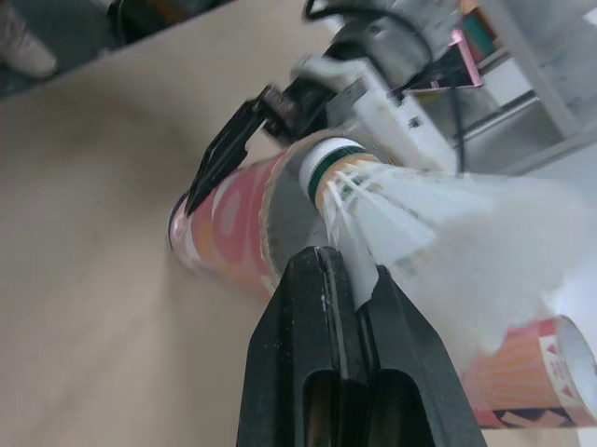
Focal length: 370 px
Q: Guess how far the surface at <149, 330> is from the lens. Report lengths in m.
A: 0.199
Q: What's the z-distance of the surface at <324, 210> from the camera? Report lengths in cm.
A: 10.0
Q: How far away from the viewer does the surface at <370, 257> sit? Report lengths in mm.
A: 77
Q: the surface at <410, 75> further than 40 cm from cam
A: nope
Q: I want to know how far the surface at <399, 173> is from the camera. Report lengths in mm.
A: 92
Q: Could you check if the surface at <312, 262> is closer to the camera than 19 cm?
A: yep
